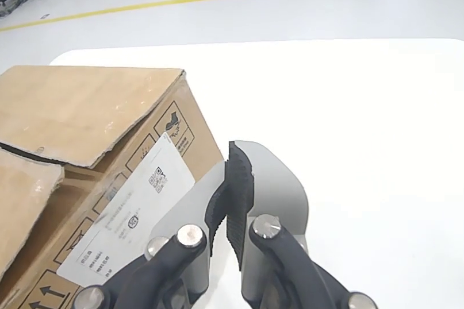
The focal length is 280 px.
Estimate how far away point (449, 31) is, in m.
1.302
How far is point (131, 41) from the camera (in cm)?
217.2
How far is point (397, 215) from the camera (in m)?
0.276
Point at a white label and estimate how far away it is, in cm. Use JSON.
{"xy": [115, 240], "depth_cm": 21.2}
